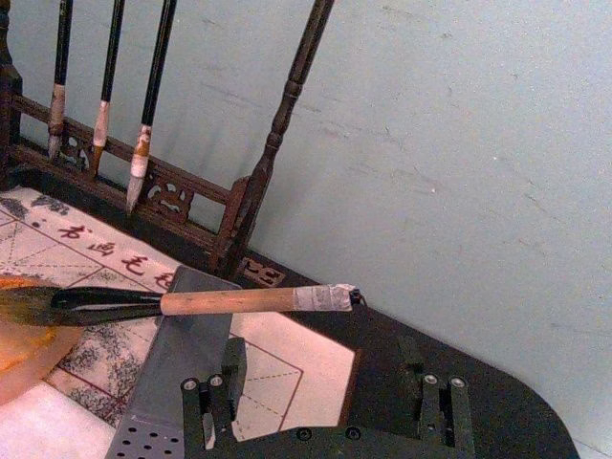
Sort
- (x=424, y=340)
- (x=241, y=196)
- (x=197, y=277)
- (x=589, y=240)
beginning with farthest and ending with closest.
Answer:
(x=424, y=340), (x=589, y=240), (x=241, y=196), (x=197, y=277)

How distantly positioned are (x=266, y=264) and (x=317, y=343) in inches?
4.99

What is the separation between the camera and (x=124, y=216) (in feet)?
1.368

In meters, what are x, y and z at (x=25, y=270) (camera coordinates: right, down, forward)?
(-0.230, 0.033, 0.308)

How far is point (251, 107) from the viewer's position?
40.7cm

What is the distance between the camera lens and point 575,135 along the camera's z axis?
0.334 m

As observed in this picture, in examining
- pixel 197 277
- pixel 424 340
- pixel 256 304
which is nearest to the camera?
pixel 256 304

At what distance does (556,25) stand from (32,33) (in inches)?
21.90

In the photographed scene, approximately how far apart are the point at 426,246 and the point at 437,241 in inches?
0.48

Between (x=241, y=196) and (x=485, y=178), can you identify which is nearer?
(x=241, y=196)

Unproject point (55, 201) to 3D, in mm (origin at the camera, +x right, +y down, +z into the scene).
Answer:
(-265, -31, 398)

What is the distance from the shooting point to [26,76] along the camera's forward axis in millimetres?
470

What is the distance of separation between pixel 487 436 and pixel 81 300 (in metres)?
0.348

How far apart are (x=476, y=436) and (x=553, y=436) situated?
97 mm

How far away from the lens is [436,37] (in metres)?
0.337

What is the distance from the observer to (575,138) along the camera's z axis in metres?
0.335

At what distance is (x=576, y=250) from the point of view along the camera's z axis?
1.209 feet

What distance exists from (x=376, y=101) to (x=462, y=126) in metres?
0.085

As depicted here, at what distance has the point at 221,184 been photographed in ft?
1.477

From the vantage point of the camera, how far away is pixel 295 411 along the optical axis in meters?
0.282

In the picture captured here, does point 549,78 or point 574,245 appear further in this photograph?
point 574,245

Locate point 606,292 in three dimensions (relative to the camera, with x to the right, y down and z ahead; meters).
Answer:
(0.304, 0.063, 0.375)

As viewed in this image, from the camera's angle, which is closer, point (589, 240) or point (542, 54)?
point (542, 54)
